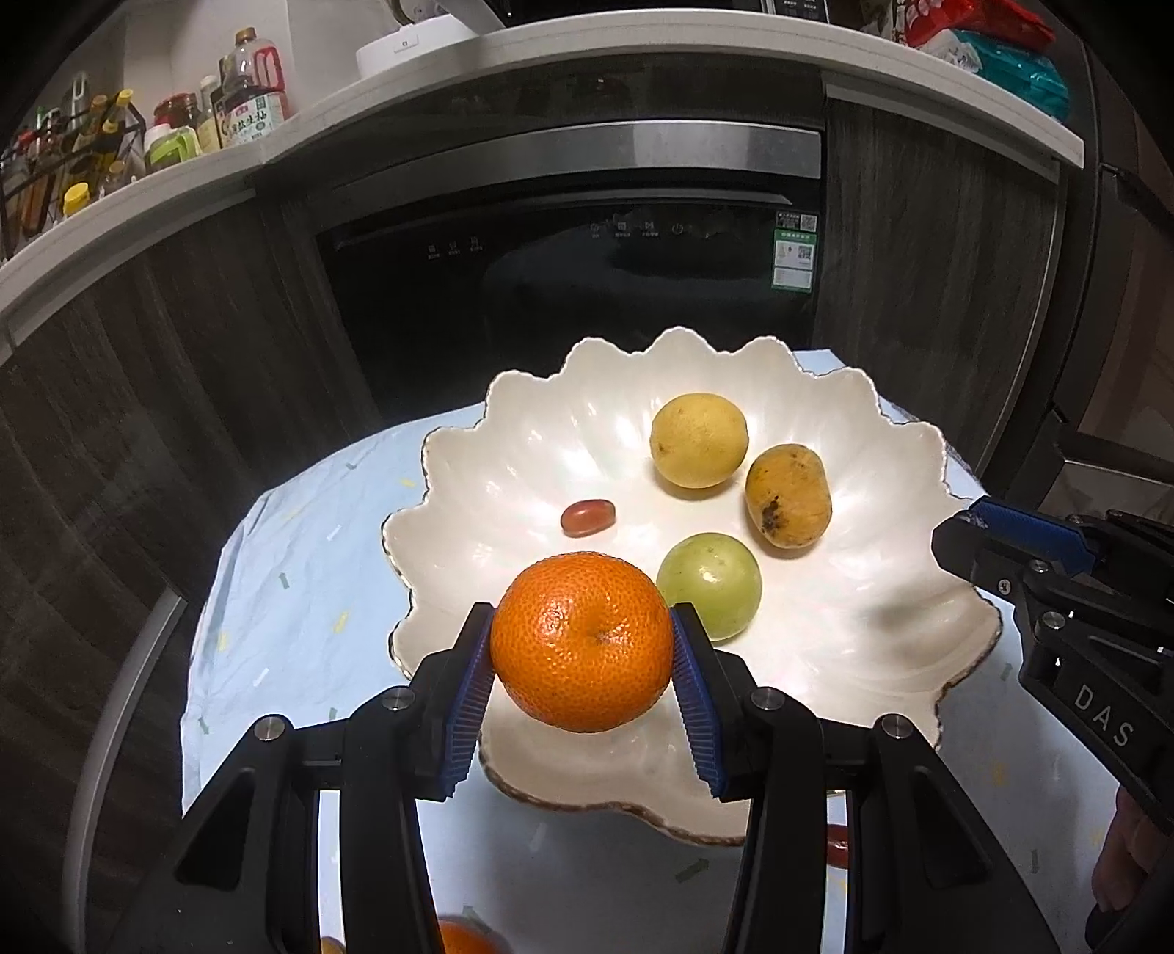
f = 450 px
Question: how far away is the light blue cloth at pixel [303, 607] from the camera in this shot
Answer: The camera is separated from the light blue cloth at pixel [303, 607] by 23.5 cm.

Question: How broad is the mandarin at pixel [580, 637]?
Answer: From the image, the width of the mandarin at pixel [580, 637] is estimated at 4.3 cm.

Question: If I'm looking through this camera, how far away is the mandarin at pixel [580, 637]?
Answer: From the viewpoint of this photo, the mandarin at pixel [580, 637] is 9.6 cm away.

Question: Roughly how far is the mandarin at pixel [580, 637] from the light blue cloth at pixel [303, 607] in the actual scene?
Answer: Taking depth into account, the mandarin at pixel [580, 637] and the light blue cloth at pixel [303, 607] are 22.4 cm apart.

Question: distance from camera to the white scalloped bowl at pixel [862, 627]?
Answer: The estimated depth of the white scalloped bowl at pixel [862, 627] from the camera is 18.2 cm.

